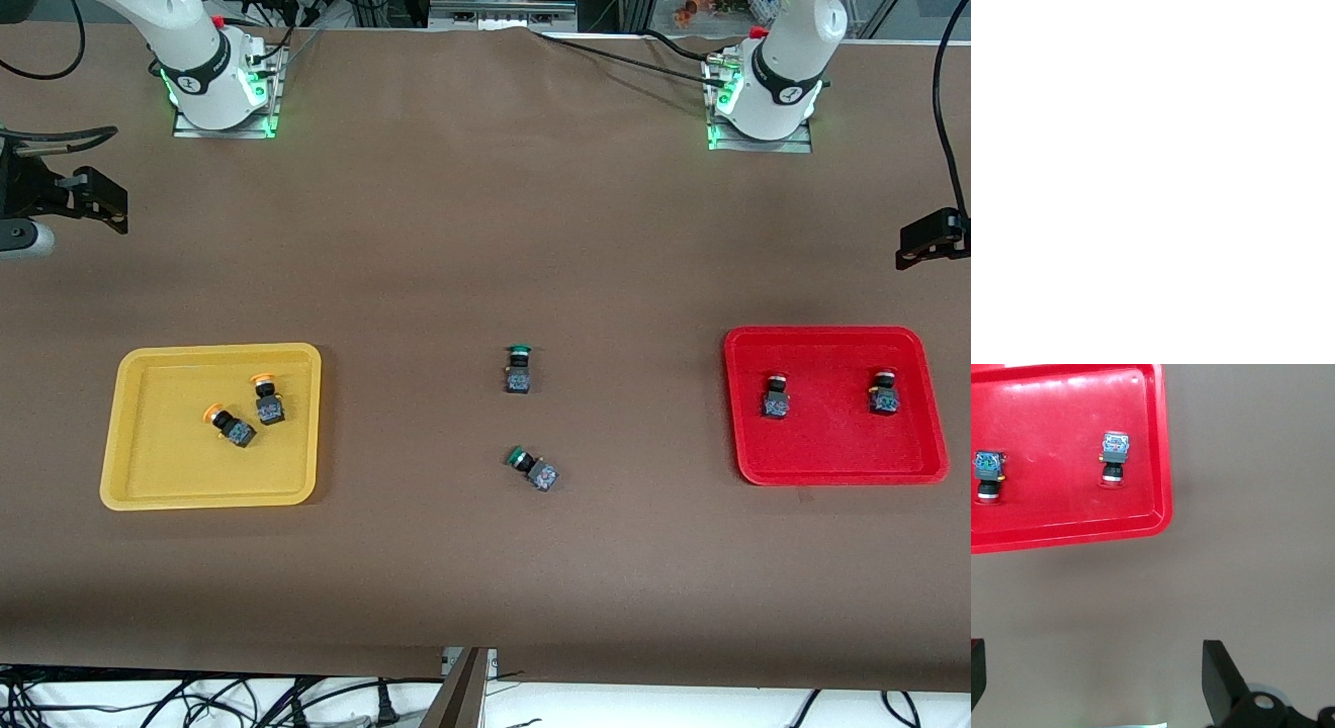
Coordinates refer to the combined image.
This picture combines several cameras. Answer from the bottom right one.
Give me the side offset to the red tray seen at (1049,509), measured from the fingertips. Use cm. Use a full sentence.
The lateral offset of the red tray seen at (1049,509) from the gripper fingertips is 9.4 centimeters to the left.
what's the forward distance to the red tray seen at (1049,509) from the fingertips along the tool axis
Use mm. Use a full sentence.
The remaining forward travel before the fingers are even with the red tray seen at (1049,509) is 394 millimeters.
